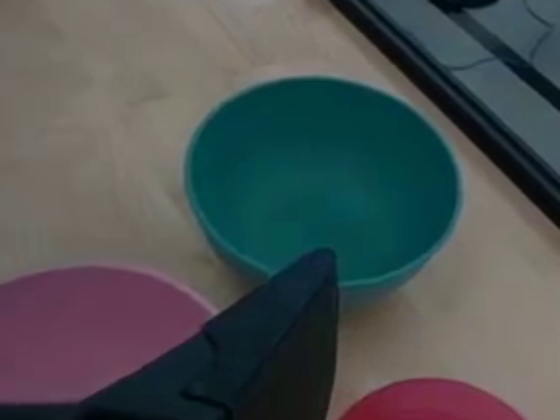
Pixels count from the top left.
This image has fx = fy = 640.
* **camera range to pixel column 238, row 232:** 39.0 centimetres
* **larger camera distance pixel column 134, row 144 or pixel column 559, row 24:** Pixel column 559, row 24
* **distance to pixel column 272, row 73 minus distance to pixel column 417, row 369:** 14.6 centimetres
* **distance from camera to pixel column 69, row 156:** 44.5 centimetres
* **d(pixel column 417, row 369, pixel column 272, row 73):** 26.1 centimetres
